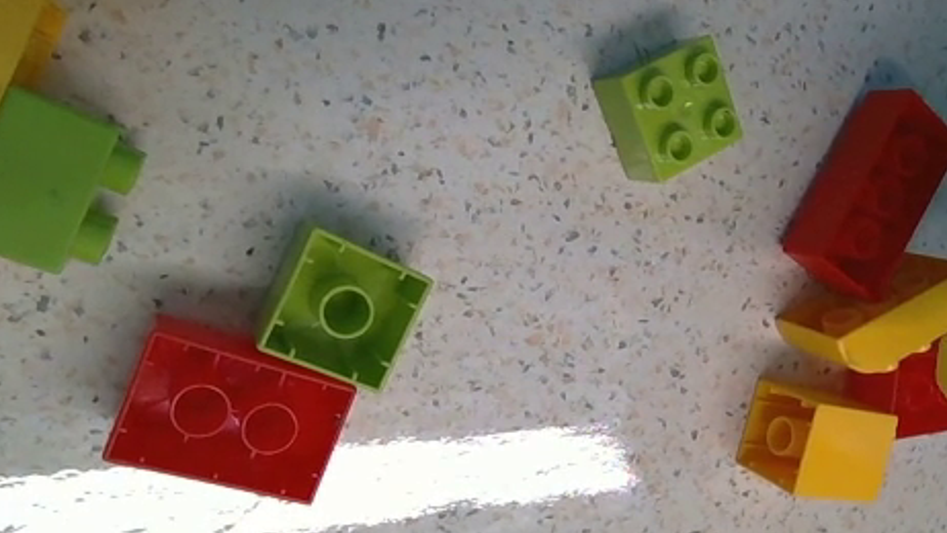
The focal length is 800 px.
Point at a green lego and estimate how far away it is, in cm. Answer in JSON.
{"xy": [671, 115], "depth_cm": 22.3}
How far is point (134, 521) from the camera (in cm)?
20.1
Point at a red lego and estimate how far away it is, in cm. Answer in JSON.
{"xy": [214, 411], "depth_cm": 18.5}
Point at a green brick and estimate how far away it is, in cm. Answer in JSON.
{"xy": [27, 206], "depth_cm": 15.2}
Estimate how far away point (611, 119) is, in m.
0.231
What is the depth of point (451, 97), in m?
0.214
